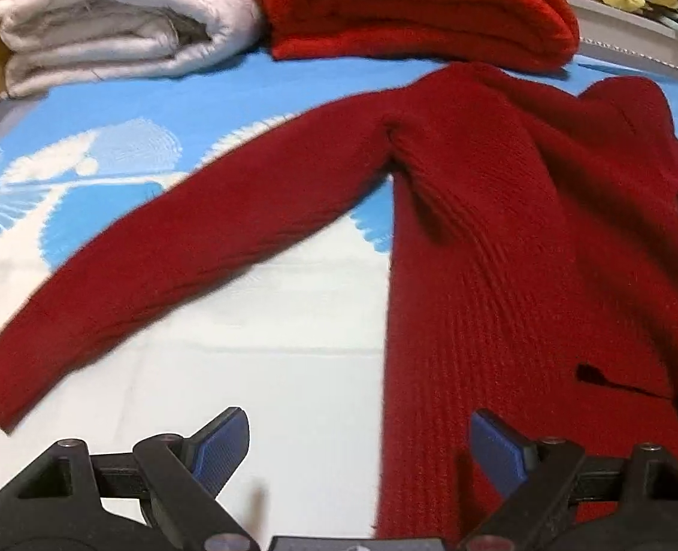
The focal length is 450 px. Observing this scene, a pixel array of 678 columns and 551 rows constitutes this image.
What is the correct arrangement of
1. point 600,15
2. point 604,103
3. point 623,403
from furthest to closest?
point 600,15
point 604,103
point 623,403

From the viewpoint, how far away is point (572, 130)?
17.48 inches

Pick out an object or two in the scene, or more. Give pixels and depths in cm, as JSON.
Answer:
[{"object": "bed", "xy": [255, 339], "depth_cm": 27.8}, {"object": "dark red knit sweater", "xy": [524, 268], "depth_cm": 26.5}]

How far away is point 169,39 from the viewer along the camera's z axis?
0.663m

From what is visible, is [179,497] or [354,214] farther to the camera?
[354,214]

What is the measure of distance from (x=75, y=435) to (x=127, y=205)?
24.3cm

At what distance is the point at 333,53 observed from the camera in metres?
0.737

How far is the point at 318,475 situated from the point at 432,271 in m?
0.148

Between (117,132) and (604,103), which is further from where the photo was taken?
(117,132)

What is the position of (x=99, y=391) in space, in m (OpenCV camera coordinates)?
(-0.151, 0.070, 0.244)

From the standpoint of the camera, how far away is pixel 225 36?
659 mm

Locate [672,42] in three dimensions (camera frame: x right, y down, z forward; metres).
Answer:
(1.159, -0.864, 1.093)

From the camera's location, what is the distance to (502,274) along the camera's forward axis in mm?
264

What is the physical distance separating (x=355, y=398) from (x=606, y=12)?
1.507 m

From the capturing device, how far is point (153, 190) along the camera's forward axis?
41.5 centimetres

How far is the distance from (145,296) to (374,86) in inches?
19.27

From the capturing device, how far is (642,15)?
1105 millimetres

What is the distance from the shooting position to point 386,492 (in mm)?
195
